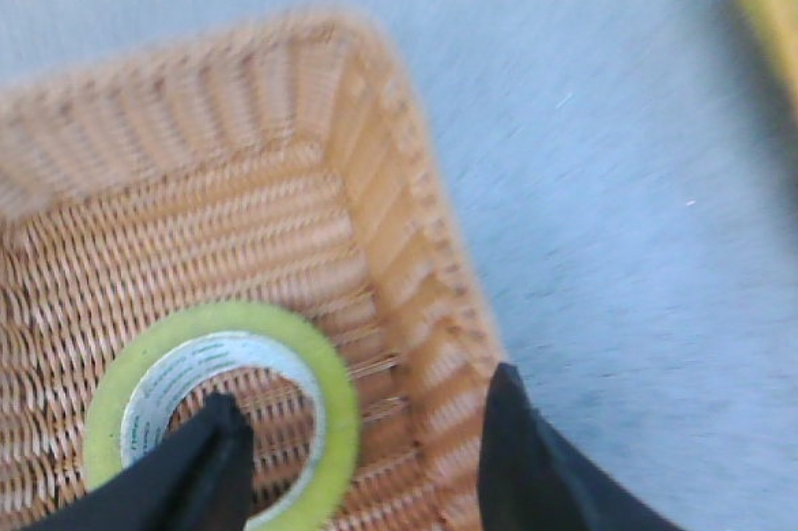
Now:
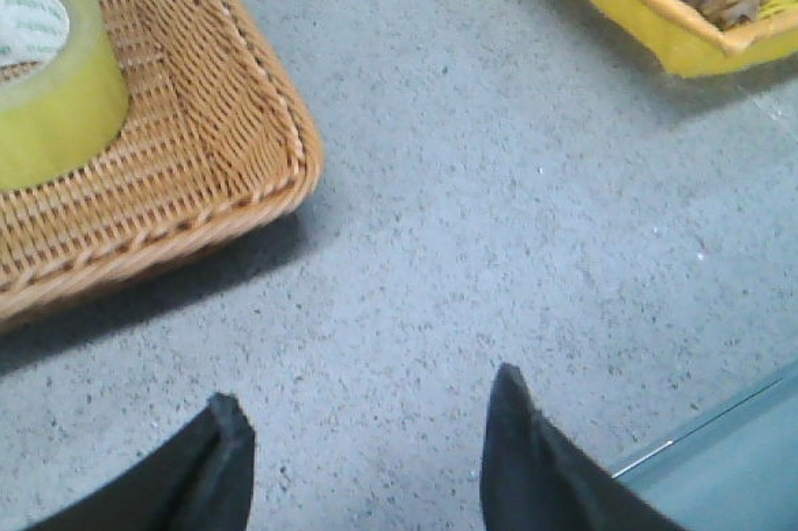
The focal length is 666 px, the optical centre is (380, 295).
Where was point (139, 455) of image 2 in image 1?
out of view
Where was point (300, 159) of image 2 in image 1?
out of view
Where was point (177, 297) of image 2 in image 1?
out of view
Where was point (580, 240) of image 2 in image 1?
out of view
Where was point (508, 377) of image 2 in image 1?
on the gripper
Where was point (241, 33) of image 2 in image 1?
hidden
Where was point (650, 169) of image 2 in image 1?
out of view
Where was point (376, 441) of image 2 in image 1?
out of view
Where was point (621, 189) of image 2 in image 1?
out of view
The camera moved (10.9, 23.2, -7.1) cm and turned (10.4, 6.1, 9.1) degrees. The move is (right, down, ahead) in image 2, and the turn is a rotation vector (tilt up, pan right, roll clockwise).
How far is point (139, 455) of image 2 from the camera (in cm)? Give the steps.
In image 1: out of view, so can't triangulate
Depth by eye ≈ 28.2 cm
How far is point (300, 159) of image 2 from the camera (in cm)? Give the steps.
In image 1: out of view, so can't triangulate
Depth by eye ≈ 28.1 cm
